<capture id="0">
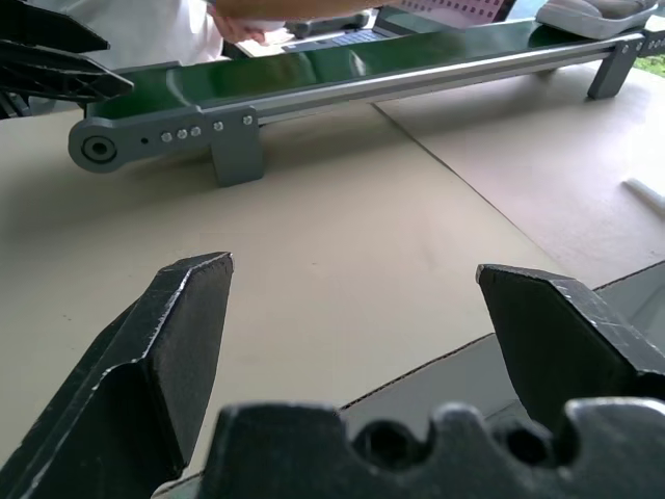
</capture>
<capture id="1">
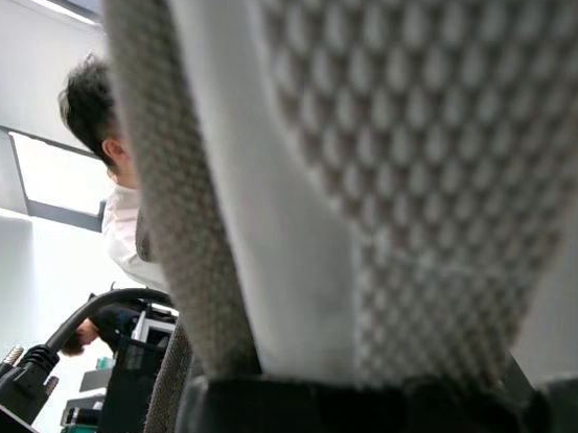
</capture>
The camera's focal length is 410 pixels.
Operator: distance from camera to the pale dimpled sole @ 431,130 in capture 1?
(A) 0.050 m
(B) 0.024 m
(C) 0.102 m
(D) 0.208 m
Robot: (A)
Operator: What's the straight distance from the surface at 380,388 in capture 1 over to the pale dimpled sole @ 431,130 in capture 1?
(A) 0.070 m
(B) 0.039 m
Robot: (B)
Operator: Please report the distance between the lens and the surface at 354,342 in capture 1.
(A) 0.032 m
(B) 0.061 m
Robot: (B)
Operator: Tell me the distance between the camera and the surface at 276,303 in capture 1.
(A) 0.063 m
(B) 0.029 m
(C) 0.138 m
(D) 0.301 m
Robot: (A)
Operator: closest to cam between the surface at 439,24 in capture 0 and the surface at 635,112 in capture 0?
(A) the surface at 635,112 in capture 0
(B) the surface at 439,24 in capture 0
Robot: (A)
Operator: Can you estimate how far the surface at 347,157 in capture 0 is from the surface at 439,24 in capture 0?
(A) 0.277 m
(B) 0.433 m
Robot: (B)
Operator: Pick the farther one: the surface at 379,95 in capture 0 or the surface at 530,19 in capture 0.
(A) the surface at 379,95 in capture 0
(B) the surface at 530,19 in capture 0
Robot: (B)
